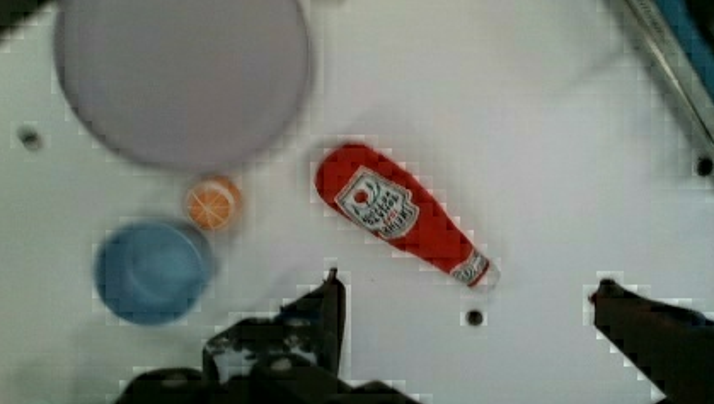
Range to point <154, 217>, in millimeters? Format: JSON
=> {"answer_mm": 487}
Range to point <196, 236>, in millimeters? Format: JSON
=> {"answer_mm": 491}
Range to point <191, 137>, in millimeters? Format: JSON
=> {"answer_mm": 465}
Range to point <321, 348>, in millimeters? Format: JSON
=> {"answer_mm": 112}
